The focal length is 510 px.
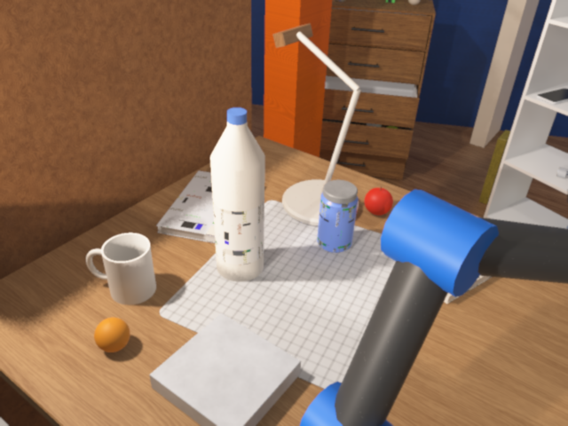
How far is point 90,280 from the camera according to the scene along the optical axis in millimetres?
912

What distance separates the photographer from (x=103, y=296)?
2.883 feet

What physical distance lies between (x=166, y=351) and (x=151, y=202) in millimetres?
423

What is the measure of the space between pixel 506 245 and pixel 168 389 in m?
0.486

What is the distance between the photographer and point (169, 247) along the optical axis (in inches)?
39.18

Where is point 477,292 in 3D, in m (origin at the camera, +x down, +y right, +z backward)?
(0.144, 0.351, -0.919)

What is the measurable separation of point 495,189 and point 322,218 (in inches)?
43.99

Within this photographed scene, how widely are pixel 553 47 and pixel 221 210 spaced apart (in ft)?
4.278

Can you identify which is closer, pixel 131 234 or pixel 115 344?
pixel 115 344

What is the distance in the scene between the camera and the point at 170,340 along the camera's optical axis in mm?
805

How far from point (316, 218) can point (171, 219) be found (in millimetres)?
297

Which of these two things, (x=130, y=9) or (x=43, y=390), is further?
(x=130, y=9)

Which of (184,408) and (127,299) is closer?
(184,408)

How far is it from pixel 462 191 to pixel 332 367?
1947 millimetres

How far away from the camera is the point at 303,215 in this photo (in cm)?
106.6

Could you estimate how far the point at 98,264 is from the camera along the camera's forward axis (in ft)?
3.103

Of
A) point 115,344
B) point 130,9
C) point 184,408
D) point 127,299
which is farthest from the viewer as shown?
point 130,9

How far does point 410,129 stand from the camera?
2.413m

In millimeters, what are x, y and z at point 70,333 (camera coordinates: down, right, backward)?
(192, -341, -810)

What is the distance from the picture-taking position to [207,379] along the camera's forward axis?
710 mm

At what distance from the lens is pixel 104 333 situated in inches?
29.63

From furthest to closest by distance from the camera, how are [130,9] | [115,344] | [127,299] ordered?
1. [130,9]
2. [127,299]
3. [115,344]

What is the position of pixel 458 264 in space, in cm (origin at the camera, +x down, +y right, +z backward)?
(4.0, 13.7, -39.9)
